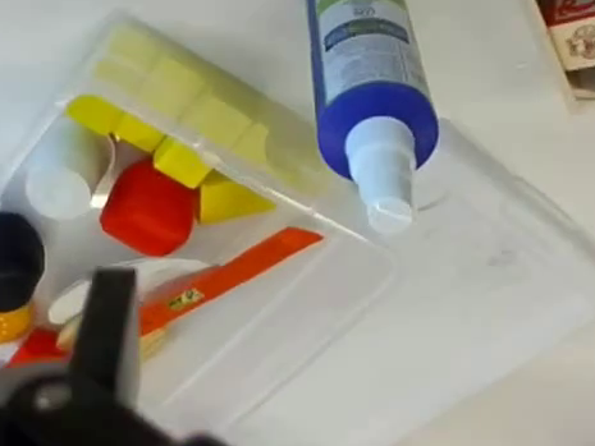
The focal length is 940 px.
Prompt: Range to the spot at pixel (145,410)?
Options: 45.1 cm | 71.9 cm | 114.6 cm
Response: 71.9 cm

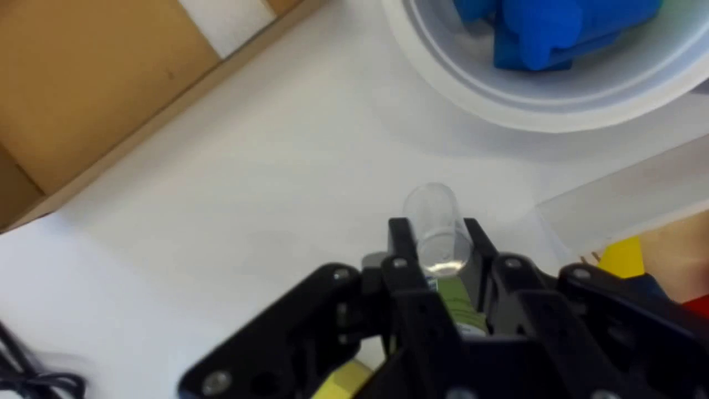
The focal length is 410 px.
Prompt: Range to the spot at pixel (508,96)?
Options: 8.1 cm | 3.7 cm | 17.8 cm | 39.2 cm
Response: 17.8 cm

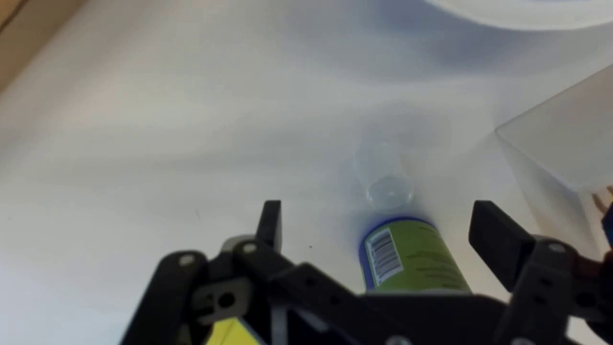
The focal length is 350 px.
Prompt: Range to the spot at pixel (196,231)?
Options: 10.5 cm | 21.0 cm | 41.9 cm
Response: 21.0 cm

